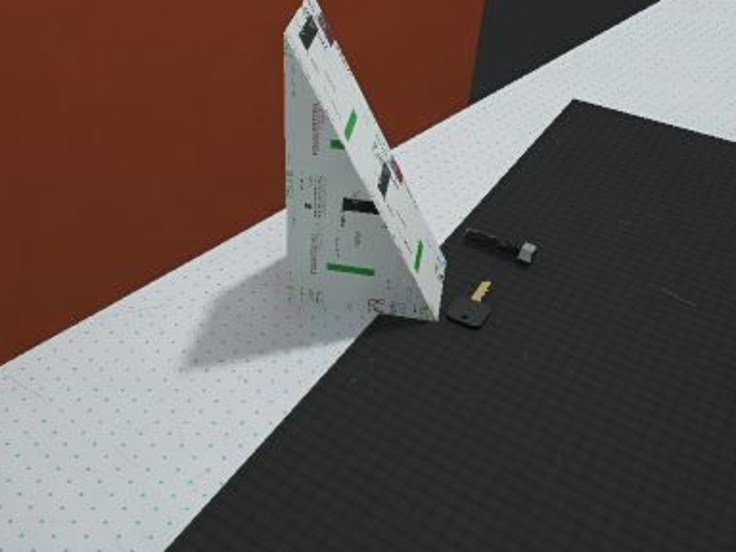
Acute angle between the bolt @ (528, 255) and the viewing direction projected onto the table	63 degrees
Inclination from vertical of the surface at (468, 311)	89 degrees
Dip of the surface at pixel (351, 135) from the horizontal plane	61 degrees
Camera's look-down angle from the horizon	40 degrees
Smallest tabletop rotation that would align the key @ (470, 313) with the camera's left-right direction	62 degrees
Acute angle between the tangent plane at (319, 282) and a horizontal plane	90 degrees
